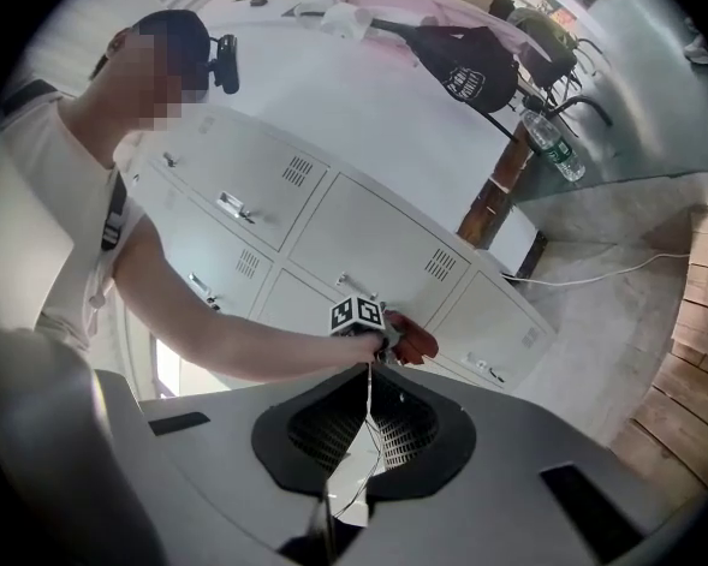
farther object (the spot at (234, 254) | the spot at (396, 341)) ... The spot at (234, 254).
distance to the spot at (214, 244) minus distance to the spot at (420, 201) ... -32 cm.
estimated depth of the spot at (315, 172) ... 41 cm.
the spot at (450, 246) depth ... 42 cm.
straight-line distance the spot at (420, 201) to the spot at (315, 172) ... 57 cm.
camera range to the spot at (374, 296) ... 46 cm.
